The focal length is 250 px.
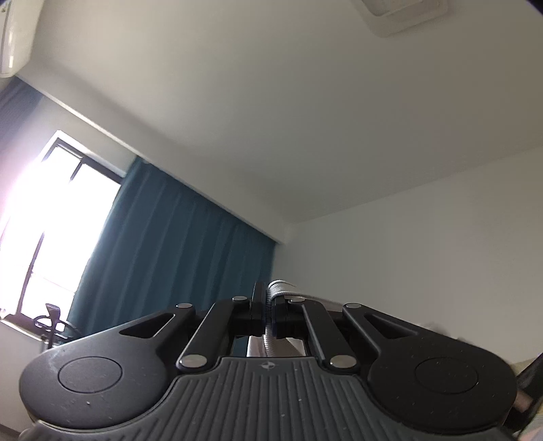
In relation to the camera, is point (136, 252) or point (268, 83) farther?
point (136, 252)

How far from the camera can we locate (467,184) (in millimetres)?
1464

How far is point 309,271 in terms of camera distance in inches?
89.34

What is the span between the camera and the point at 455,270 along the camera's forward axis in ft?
4.326

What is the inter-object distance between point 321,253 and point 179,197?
1.332 meters

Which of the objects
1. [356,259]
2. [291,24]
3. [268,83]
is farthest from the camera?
[356,259]

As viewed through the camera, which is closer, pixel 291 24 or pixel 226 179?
pixel 291 24

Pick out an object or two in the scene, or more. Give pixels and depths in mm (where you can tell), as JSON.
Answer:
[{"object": "bright window", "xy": [57, 217]}, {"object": "teal curtain", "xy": [176, 254], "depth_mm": 1868}, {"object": "garment", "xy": [279, 288]}]

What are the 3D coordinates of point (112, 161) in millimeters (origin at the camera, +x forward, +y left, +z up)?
(1676, 1226, 520)

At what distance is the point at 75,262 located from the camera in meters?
1.361

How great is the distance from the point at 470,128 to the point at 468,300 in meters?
1.112

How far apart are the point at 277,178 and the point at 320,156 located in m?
0.452

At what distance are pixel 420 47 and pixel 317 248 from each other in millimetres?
1853

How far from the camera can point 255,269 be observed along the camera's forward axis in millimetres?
2454

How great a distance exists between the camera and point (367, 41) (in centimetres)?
95.7

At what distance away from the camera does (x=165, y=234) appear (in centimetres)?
184.3

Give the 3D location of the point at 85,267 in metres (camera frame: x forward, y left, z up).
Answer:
(1.323, 1.187, -0.258)

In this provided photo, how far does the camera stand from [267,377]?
0.181 ft
